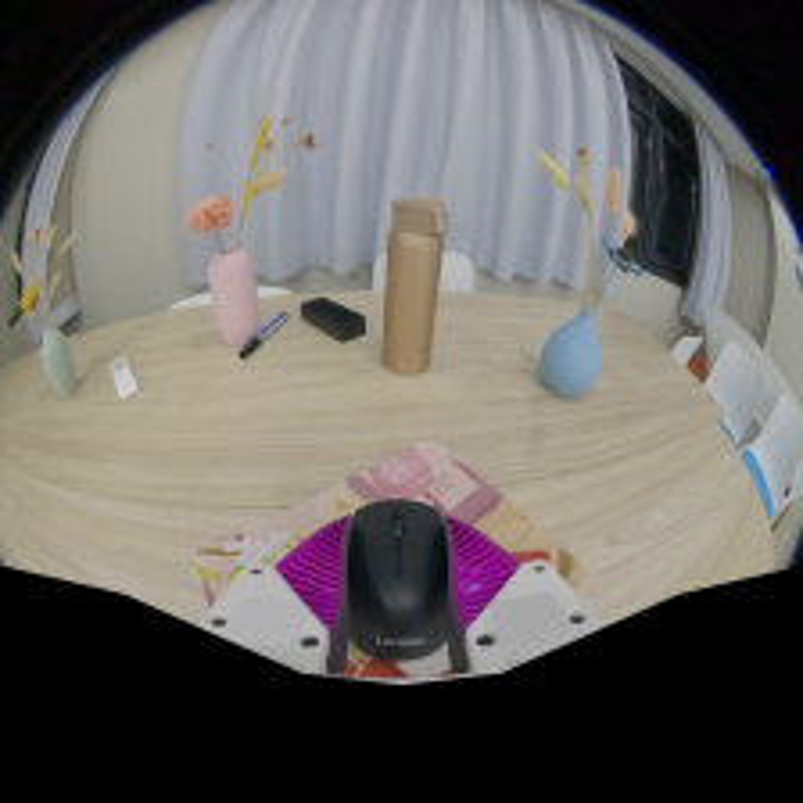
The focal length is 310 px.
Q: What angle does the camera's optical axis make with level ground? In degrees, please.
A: Around 39°
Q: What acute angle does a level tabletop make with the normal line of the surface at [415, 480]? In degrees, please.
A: Around 89°
